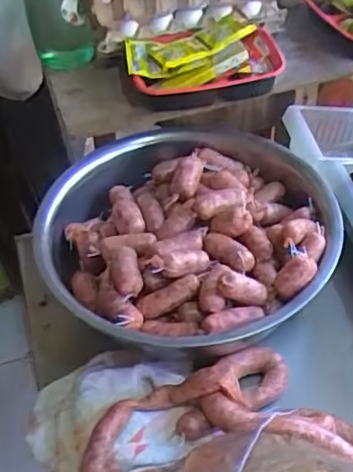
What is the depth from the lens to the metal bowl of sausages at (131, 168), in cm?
77.7
